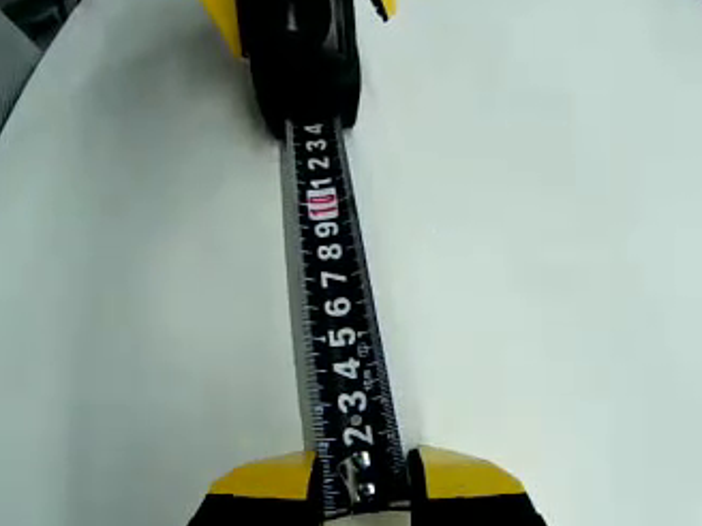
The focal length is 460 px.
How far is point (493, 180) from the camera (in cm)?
17.7
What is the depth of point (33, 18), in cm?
105.9
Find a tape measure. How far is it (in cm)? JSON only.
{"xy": [352, 420], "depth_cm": 12.5}
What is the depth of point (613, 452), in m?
0.118
